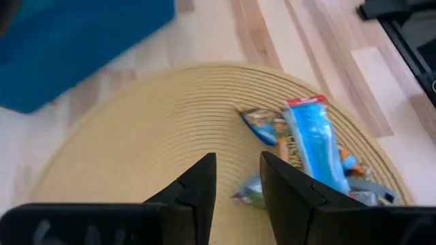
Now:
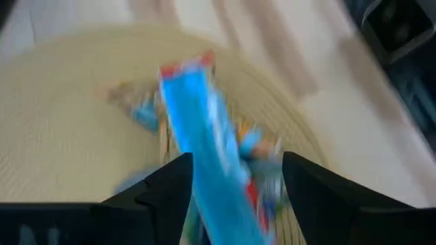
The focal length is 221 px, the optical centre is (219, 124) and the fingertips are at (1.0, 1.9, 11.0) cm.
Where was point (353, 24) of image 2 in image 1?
[419, 85]
